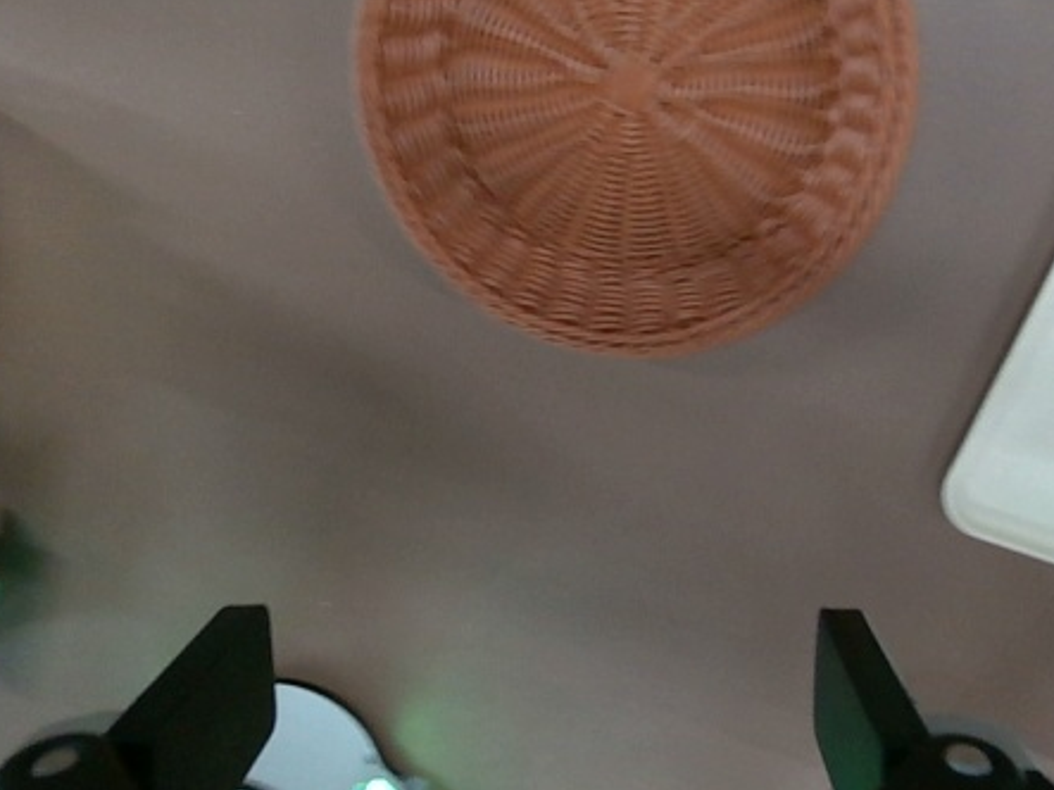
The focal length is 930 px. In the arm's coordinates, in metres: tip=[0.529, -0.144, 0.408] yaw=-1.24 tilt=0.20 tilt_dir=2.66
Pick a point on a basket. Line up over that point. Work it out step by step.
Basket: at (638, 46)
Where the gripper would land: (692, 215)
Offset right in the image ≈ -0.031 m
Offset up in the image ≈ 0.095 m
Image right, in the arm's axes = (cos(yaw), sin(yaw)) = (cos(-1.24), sin(-1.24)) = (0.325, -0.946)
Image up, in the arm's axes = (-sin(yaw), cos(yaw)) = (0.946, 0.325)
Move = offset right × image right + offset up × image up = -0.031 × (0.325, -0.946) + 0.095 × (0.946, 0.325) = (0.080, 0.060) m
New position = tip + move = (0.529, -0.144) + (0.080, 0.060) = (0.609, -0.084) m
Length of the move = √(0.080² + 0.060²) = 0.100 m
Already lined up (within 0.02 m)? 0.100 ≥ 0.02, so no
